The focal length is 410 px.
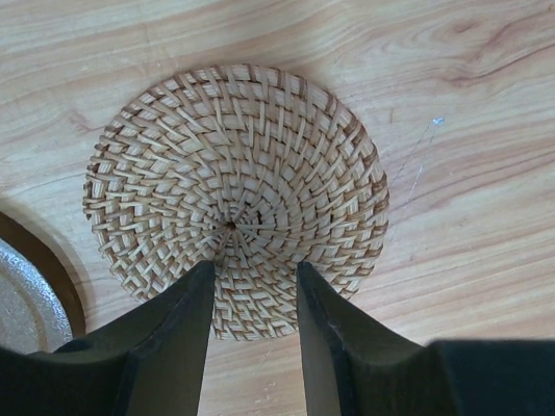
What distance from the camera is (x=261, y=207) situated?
0.141 metres

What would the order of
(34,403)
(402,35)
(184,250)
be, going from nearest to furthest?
1. (34,403)
2. (402,35)
3. (184,250)

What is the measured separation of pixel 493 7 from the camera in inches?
4.78

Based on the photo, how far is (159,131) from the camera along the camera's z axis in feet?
0.428

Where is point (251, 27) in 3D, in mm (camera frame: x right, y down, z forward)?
(-8, -54, 123)

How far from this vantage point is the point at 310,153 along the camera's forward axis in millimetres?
134

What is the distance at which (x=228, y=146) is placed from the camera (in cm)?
13.3

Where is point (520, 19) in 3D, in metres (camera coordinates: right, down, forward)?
(0.073, -0.057, 0.123)

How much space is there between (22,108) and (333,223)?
0.111 metres

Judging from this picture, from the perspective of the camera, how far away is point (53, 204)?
5.73 inches

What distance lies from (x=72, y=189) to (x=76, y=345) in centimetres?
8.6

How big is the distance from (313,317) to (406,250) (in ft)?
0.241

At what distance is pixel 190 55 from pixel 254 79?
2.1 cm

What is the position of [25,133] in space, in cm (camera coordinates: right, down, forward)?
(-8.5, -2.5, 13.5)

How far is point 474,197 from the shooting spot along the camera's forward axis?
0.478 ft

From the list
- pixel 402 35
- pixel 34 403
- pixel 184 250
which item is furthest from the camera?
pixel 184 250

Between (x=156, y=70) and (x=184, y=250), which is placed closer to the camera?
(x=156, y=70)

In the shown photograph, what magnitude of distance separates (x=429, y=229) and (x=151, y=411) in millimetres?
116

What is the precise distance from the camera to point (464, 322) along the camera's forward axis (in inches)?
6.63

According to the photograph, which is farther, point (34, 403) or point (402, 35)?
point (402, 35)

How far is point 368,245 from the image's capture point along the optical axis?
14.9 cm

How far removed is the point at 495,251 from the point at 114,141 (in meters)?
0.144
